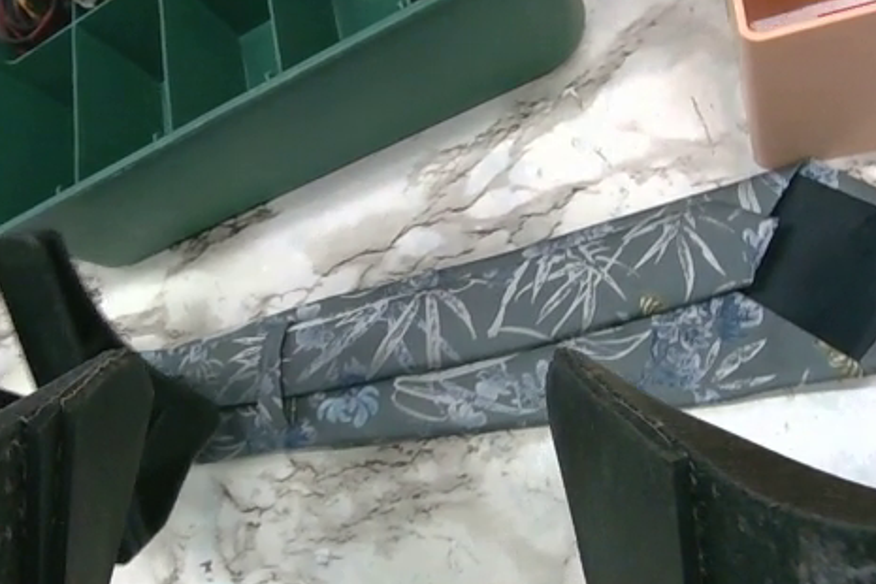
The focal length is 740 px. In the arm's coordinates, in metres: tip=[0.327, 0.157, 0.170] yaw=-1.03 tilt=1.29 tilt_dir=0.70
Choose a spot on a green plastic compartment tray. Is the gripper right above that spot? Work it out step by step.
Green plastic compartment tray: pixel (328, 98)
Spot straight below the gripper: (558, 458)
Error right in the image ≈ -0.060 m
Error up in the image ≈ 0.137 m
Image right, in the arm's axes = (cos(yaw), sin(yaw)) = (cos(-1.03), sin(-1.03)) = (0.515, -0.857)
Image up, in the arm's axes = (-sin(yaw), cos(yaw)) = (0.857, 0.515)
Move = error right * image right + error up * image up = -0.060 * (0.515, -0.857) + 0.137 * (0.857, 0.515) = (0.087, 0.122) m
New position = tip + move = (0.327, 0.157) + (0.087, 0.122) = (0.414, 0.279) m
Length of the move = sqrt(0.087^2 + 0.122^2) = 0.150 m
Lined up (within 0.02 m)? 0.150 >= 0.02, so no
